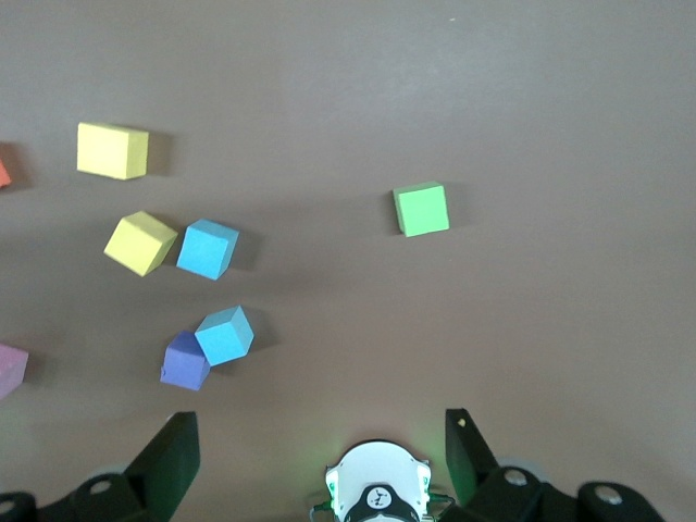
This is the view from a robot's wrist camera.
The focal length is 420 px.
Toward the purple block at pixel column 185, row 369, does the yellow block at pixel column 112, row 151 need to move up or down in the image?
down
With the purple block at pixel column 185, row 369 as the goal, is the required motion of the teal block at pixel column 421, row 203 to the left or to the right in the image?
left
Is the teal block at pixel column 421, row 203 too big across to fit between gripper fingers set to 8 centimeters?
no
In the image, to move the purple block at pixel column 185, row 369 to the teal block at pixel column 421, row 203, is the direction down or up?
up
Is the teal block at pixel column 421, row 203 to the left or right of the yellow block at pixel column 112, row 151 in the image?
right
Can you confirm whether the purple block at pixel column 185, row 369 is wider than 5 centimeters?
yes
